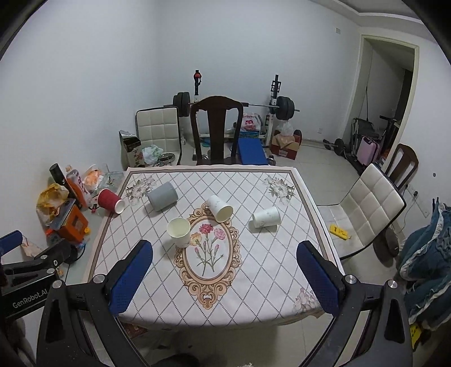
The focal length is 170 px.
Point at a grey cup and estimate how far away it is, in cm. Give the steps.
Pixel: (162, 196)
Opposite edges: (150, 203), (175, 190)
Size in pixels = √((175 − 150)² + (203 − 190)²) = 28 px
Real size ≈ 10.5 cm
Distance from the camera = focal length × real size / size in pixels = 170 × 10.5 / 28 = 63.8 cm
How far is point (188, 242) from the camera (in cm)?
53.2
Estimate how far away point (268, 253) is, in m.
0.537
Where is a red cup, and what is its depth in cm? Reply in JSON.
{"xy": [108, 200], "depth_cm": 59.0}
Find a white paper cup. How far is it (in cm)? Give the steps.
Pixel: (220, 208)
Opposite edges: (213, 195), (227, 219)
Size in pixels = √((227 − 213)² + (219 − 195)²) = 28 px
Real size ≈ 10.3 cm
Distance from the camera = focal length × real size / size in pixels = 170 × 10.3 / 28 = 62.5 cm
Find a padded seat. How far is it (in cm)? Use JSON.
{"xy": [373, 203], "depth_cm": 79.2}
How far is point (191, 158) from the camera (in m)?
2.183
